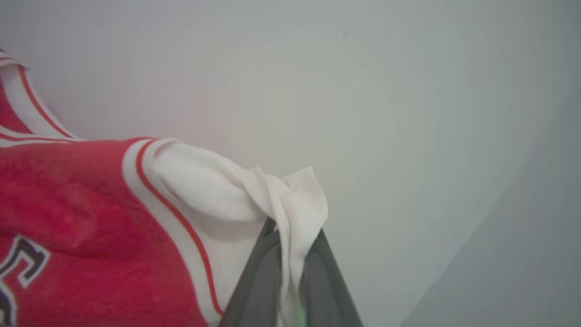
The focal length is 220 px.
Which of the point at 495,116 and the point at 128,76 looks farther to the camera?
the point at 495,116

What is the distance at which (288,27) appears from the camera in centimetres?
18.9

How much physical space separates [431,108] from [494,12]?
0.09 m

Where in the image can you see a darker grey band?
(522, 272)

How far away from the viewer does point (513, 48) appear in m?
0.19

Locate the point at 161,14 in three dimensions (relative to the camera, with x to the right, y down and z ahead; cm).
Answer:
(-11.1, -14.2, 18.6)

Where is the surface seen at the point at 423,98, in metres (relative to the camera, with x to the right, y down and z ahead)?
(0.122, -0.075, 0.202)

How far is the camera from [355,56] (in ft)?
0.64

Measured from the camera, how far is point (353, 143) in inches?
8.47

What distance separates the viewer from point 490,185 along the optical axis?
234 millimetres

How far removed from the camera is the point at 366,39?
190 millimetres

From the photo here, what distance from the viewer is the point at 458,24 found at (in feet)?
0.60

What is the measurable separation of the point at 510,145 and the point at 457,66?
0.10 metres

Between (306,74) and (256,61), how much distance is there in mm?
46

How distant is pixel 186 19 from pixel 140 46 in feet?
0.15

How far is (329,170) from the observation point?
220mm

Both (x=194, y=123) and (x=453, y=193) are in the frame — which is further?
(x=453, y=193)
